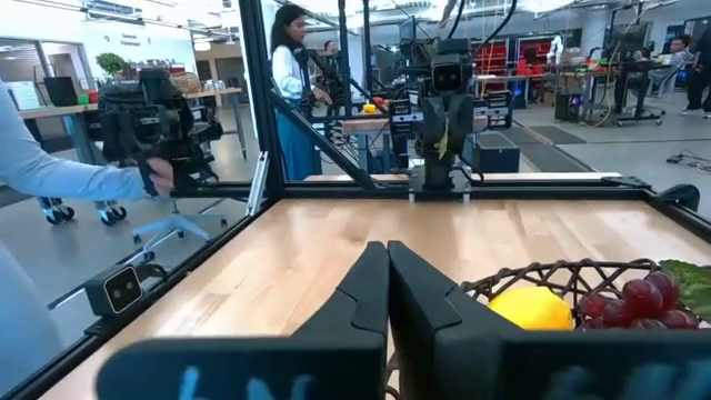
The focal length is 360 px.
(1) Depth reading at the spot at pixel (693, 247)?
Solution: 48.1 centimetres.
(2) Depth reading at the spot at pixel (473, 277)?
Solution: 45.4 centimetres.
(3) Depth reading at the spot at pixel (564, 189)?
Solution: 69.8 centimetres.
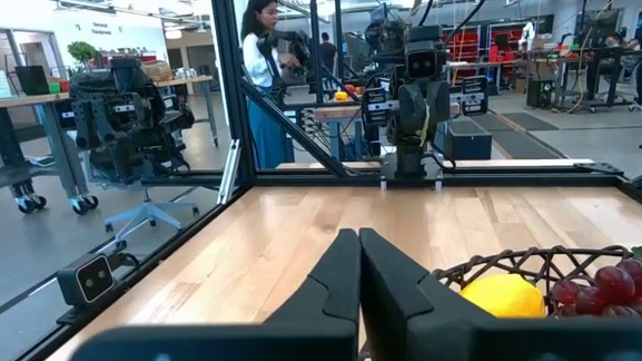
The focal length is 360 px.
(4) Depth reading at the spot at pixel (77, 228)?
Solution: 280.5 centimetres.
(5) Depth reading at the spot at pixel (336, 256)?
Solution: 8.3 centimetres.
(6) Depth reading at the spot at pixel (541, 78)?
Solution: 528.6 centimetres.
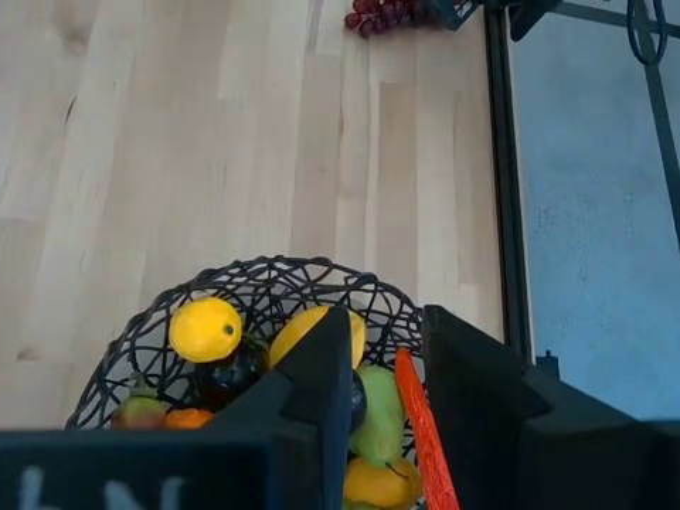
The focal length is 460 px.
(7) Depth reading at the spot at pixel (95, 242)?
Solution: 44.3 centimetres.
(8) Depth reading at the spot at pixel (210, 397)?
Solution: 38.6 centimetres.
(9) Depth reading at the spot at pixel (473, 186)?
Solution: 55.2 centimetres.
